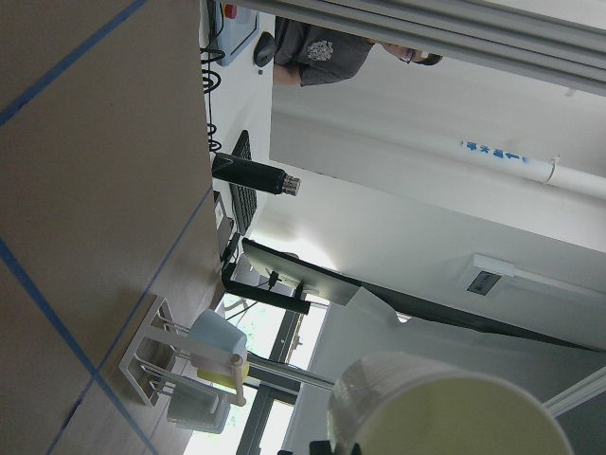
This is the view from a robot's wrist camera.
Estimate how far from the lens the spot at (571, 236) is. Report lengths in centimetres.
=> 235.6 centimetres
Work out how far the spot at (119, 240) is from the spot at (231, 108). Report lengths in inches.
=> 26.4 inches
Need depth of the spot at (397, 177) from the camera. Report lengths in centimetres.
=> 251.0 centimetres
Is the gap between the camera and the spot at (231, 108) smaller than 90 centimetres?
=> no
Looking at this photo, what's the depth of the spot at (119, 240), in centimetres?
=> 57.2 centimetres
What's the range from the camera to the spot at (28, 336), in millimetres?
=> 446 millimetres
